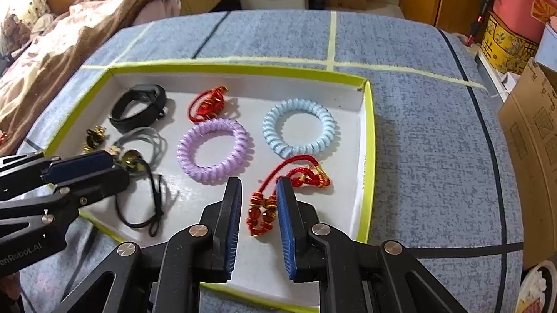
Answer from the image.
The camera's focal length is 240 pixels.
### Need to know the nearer one: the purple coil or the tray @ column 343, row 205. Use a full sentence.
Measured from the camera, the closer of the purple coil and the tray @ column 343, row 205 is the tray.

### How wide does the hand have to open to take the purple coil? Tell me briefly.
Measured across, the purple coil comes to 0.053 m.

